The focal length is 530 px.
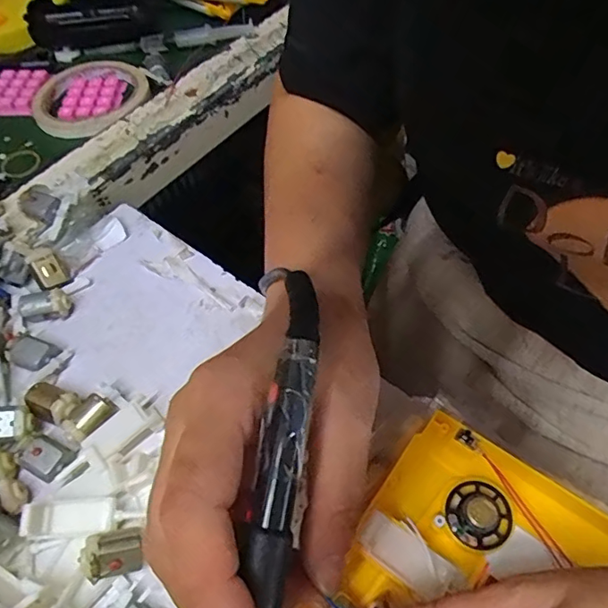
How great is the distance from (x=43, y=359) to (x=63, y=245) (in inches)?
3.50

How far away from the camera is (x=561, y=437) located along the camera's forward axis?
1.148 ft

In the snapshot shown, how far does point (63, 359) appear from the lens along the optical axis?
32.2cm

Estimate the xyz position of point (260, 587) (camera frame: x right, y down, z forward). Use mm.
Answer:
(-13, 83, 154)

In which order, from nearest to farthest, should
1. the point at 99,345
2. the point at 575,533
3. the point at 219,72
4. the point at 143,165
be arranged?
the point at 575,533, the point at 99,345, the point at 143,165, the point at 219,72

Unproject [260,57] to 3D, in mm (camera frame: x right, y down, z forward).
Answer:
(-39, -220, 469)

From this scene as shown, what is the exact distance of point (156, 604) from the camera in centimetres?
25.2

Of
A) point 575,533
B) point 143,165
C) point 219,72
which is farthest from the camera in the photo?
point 219,72

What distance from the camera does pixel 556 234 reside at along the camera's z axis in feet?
0.700

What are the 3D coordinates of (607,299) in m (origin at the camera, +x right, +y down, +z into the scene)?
(0.140, -0.002, 0.242)

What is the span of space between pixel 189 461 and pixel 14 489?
0.553 feet

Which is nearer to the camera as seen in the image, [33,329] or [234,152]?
[33,329]

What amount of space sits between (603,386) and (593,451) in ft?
0.166

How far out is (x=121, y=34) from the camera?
50.6cm

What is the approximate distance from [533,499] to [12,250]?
0.334 m

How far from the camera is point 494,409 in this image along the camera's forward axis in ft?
1.233

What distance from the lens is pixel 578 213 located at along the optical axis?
201 mm

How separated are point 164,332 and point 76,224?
10.9 centimetres

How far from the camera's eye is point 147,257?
0.364 m

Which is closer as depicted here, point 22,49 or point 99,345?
point 99,345

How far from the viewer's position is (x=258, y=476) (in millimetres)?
168

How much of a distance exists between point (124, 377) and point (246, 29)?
349 millimetres

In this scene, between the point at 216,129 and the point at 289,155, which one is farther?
the point at 216,129
